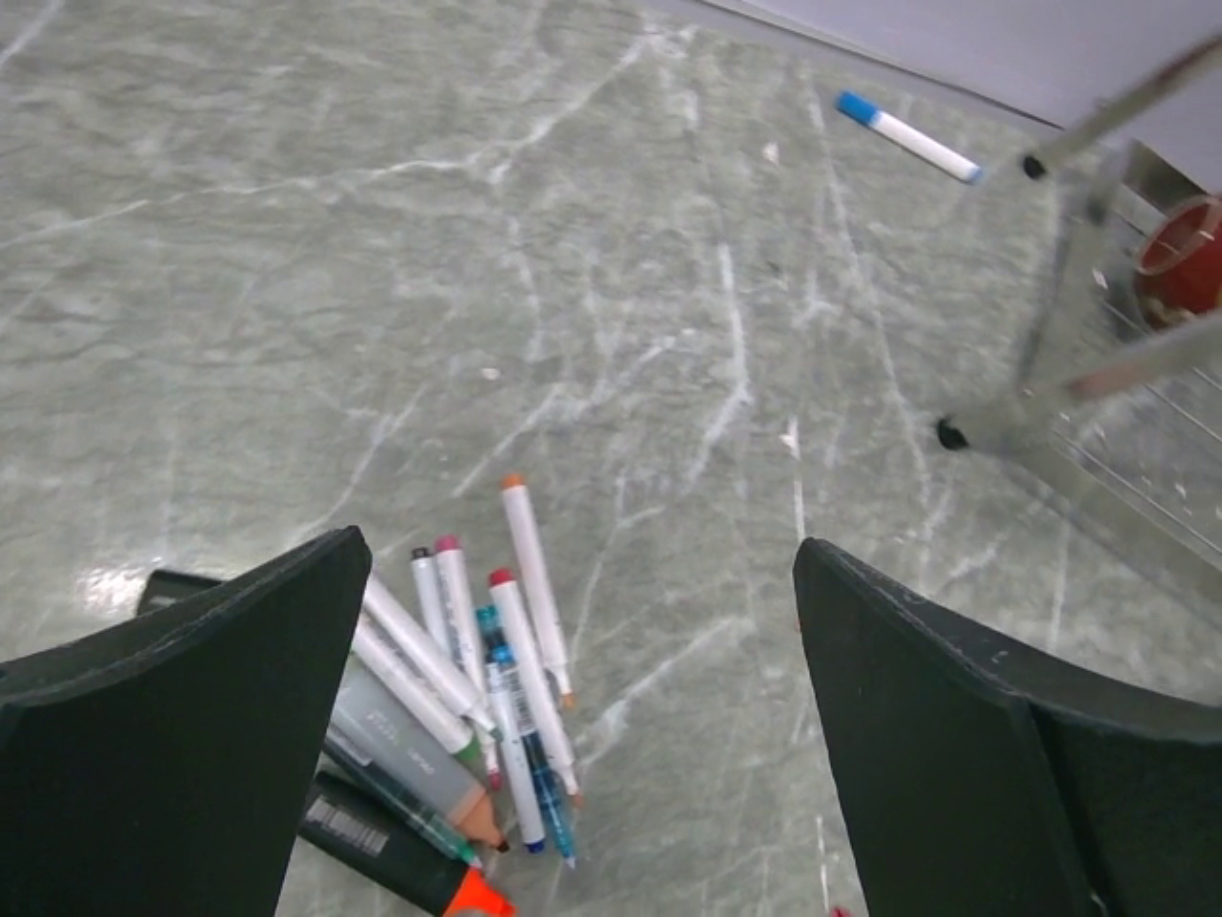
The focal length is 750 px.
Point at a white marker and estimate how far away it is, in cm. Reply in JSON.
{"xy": [516, 497], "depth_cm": 35.8}
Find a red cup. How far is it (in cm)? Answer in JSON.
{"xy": [1177, 277], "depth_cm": 49.4}
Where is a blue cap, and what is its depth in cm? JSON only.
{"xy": [850, 104], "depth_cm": 51.9}
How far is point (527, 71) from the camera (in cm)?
43.8
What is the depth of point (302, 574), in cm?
12.0
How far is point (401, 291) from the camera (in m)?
0.375
